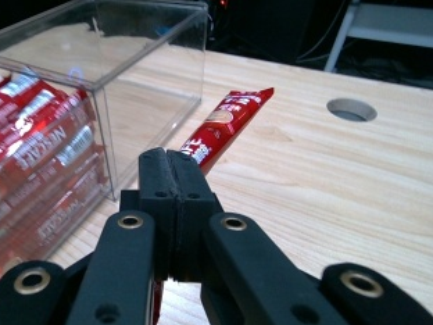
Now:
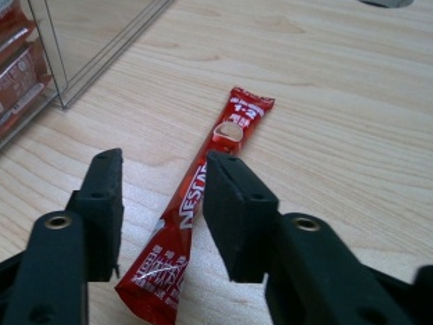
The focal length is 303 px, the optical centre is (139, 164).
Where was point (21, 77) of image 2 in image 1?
[90, 182]
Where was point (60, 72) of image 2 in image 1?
[114, 177]
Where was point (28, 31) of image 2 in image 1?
[98, 154]
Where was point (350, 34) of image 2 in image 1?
[327, 142]
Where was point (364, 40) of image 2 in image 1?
[337, 148]
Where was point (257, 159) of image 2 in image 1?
hidden
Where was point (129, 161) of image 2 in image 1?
hidden
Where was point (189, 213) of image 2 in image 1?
hidden
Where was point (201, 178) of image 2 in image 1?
hidden
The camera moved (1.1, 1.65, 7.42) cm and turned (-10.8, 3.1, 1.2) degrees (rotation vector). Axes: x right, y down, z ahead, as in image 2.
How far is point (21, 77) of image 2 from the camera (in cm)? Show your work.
Match in image 1: (90, 182)
Lens distortion: small
With the camera's turn undone = (90, 182) rotated by (10.8, -3.1, -1.2) degrees = (72, 126)
Shift in x = 72 - 21 = 51 px
Pixels from centre = 72 - 139 = -67 px
Depth = (focal length * move right - pixels from centre * move ahead) / shift = (303 * 1.1 - (-67) * 7.42) / 51 = (333.3 - (-497.14)) / 51 = 830.44 / 51 = 16.3 cm
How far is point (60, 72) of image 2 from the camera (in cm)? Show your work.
Match in image 1: (114, 177)
Lens distortion: small
With the camera's turn undone = (114, 177) rotated by (10.8, -3.1, -1.2) degrees = (97, 120)
Shift in y = 120 - 72 = 48 px
Pixels from centre = 120 - 164 = -44 px
Depth = (focal length * move down - pixels from centre * move ahead) / shift = (303 * 1.65 - (-44) * 7.42) / 48 = (499.95 - (-326.48)) / 48 = 826.43 / 48 = 17.2 cm
